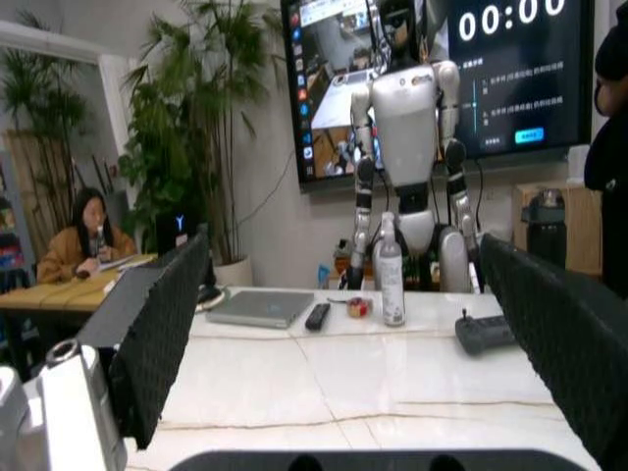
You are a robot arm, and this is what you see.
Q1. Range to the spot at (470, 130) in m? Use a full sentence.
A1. The camera sees the spot at (470, 130) at a depth of 2.19 metres.

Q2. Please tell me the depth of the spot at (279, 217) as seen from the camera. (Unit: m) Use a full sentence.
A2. The spot at (279, 217) has a depth from the camera of 3.05 metres.

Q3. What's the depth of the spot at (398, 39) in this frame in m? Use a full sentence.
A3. The range from the camera to the spot at (398, 39) is 1.05 metres.

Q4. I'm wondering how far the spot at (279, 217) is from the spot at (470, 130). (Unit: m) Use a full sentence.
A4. In the real scene, the spot at (470, 130) and the spot at (279, 217) are separated by 1.71 metres, point to point.

